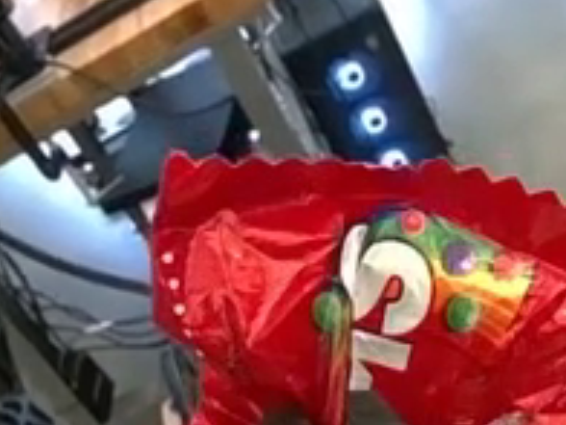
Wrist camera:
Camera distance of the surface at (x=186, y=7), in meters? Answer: about 1.421 meters
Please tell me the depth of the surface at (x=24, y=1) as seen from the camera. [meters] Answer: about 1.824 meters
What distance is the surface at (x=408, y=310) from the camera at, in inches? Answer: about 4.3 inches
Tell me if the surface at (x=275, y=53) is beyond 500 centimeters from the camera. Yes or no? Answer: no
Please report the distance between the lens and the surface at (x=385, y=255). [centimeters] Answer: about 11.3 centimeters
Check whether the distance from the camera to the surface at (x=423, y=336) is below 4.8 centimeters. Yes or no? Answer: no
